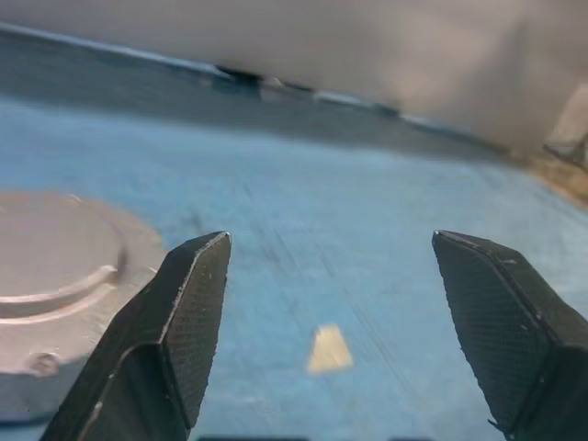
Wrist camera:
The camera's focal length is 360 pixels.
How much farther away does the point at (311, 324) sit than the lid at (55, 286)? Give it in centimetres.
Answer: Around 9.0 cm.
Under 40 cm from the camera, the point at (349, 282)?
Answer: Yes.
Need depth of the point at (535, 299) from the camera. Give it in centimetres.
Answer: Around 6.7 cm.
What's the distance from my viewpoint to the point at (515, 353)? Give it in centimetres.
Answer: Around 6.8 cm.
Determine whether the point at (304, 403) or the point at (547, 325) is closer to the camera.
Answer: The point at (547, 325).
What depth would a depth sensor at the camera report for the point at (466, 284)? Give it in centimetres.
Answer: Around 8.7 cm.
